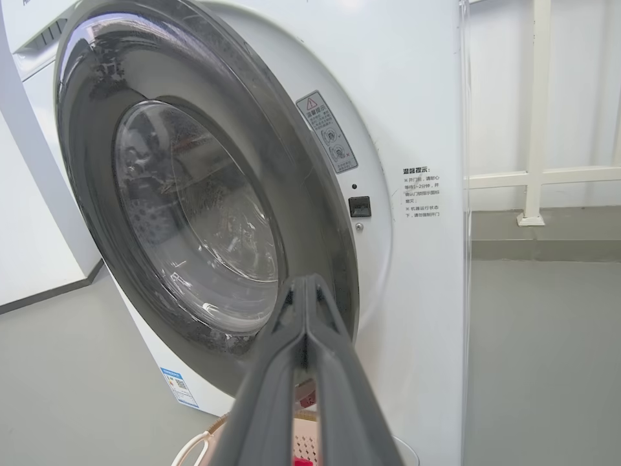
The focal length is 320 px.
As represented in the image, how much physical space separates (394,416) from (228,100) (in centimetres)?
43.5

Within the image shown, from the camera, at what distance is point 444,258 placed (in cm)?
31.0

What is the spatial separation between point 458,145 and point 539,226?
3.386ft

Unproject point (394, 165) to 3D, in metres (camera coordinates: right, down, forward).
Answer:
(0.074, -0.060, 0.295)

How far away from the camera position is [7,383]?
0.971 m

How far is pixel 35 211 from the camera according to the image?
1.728 metres

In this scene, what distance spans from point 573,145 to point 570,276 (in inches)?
16.59

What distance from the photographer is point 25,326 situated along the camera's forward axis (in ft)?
4.510

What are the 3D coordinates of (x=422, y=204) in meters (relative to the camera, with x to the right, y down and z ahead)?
(0.101, -0.026, 0.299)

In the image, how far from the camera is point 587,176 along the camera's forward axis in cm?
103.6

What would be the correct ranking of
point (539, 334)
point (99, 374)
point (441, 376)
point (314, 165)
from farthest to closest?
point (99, 374) → point (539, 334) → point (441, 376) → point (314, 165)

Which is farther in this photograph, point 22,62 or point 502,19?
point 502,19

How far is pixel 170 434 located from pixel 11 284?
1.683 metres

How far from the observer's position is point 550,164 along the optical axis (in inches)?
42.54

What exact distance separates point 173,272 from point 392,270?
1.184 ft

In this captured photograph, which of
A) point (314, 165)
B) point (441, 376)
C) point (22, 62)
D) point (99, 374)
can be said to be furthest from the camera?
point (99, 374)

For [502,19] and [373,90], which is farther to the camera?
[502,19]

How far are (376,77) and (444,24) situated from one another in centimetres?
5.8

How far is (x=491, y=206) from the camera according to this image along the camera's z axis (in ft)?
3.998

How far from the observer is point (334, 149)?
332mm

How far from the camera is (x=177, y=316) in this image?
49.9 cm

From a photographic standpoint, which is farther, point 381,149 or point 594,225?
point 594,225

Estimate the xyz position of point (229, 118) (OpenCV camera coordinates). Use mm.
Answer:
(-61, -84, 240)
